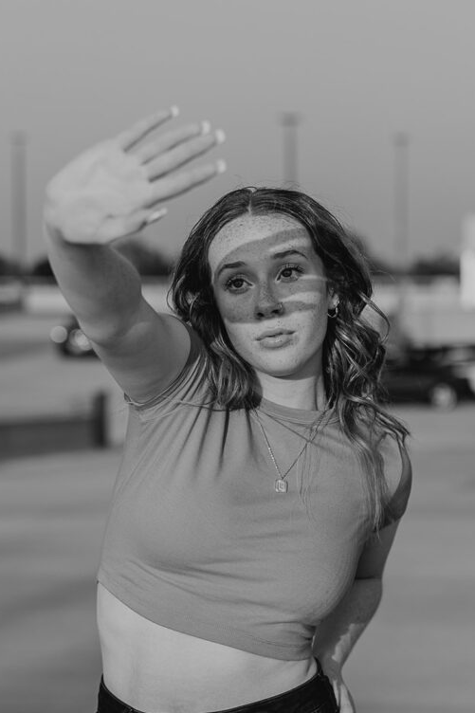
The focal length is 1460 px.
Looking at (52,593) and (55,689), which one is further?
(52,593)

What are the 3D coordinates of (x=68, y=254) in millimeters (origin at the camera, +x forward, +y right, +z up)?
(2094, -241, 146)

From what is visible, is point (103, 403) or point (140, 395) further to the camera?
point (103, 403)

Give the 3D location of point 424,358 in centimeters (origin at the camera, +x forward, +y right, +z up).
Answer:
(3584, 458, -6)

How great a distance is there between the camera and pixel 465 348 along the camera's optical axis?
46015 mm

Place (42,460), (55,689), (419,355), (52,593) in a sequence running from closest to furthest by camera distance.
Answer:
(55,689) → (52,593) → (42,460) → (419,355)

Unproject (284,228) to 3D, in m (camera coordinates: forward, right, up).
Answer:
(2.46, 0.08, 0.21)

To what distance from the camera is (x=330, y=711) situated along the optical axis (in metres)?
2.49

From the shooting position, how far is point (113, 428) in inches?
1022

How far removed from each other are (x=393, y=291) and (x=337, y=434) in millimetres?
53266

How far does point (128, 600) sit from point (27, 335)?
4850cm

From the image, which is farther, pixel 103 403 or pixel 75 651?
pixel 103 403

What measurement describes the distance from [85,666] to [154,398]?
479 cm

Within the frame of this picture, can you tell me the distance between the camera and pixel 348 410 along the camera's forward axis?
2529 mm

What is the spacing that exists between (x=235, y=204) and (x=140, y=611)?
2.29 feet

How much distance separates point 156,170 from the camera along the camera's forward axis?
2031mm

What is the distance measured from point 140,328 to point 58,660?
5.14 metres

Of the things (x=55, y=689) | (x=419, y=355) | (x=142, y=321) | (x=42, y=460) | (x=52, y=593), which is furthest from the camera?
(x=419, y=355)

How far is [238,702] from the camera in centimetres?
236

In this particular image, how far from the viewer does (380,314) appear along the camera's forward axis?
2.71 m

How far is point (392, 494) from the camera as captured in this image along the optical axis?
8.24 ft

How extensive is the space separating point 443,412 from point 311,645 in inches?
1157

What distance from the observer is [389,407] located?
2801mm
